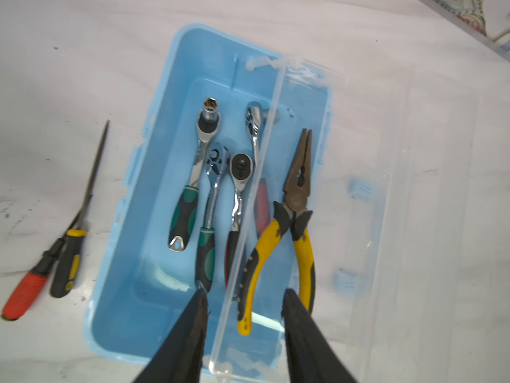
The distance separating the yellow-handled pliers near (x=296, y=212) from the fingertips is 0.097 meters.
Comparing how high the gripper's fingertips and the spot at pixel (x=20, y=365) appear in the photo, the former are higher.
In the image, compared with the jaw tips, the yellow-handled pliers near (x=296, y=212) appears higher.
